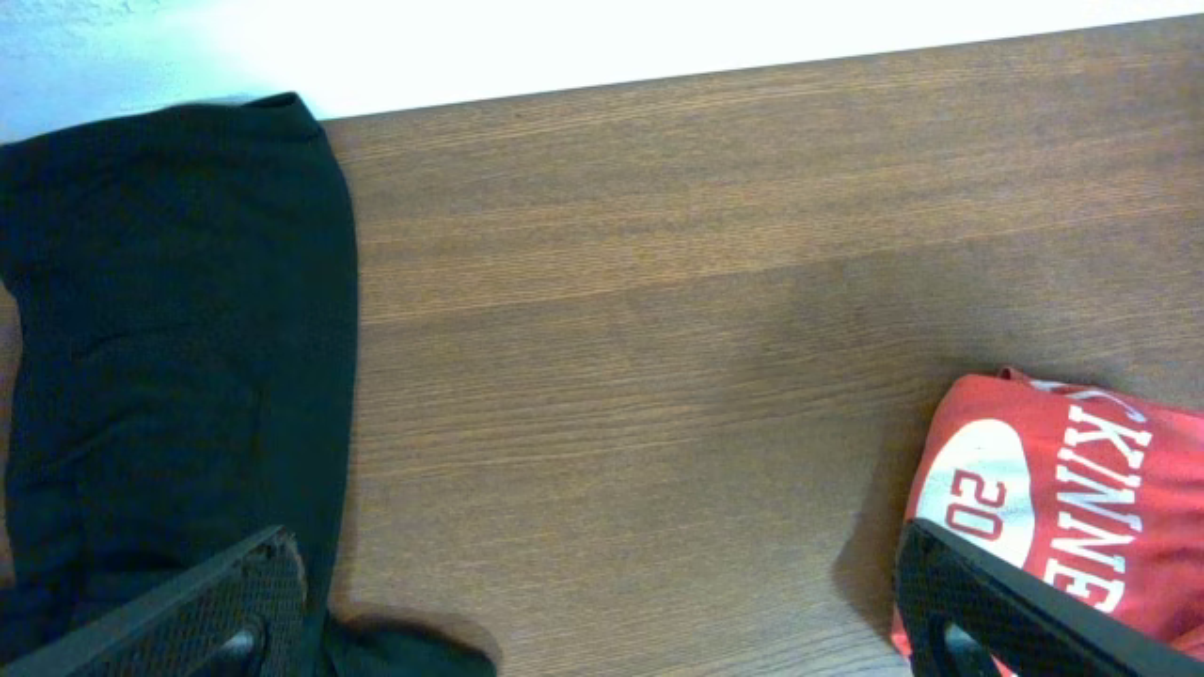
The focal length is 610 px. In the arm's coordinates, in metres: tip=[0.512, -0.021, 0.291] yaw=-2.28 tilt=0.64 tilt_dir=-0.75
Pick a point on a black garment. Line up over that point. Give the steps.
Black garment: pixel (177, 226)
Where the gripper would land: (586, 479)
Error right in the picture ≈ -0.272 m
Error up in the picture ≈ 0.158 m
Picture right, in the arm's axes = (cos(yaw), sin(yaw)) = (cos(-2.28), sin(-2.28)) = (-0.651, -0.759)
Picture up, in the arm's axes = (-sin(yaw), cos(yaw)) = (0.759, -0.651)
Move = error right * picture right + error up * picture up = -0.272 * (-0.651, -0.759) + 0.158 * (0.759, -0.651) = (0.297, 0.104) m
Target = tip + move = (0.512, -0.021) + (0.297, 0.104) = (0.809, 0.083) m
Distance to move = sqrt(0.297^2 + 0.104^2) = 0.315 m
Lined up before the move (within 0.02 m)? 0.315 >= 0.02, so no
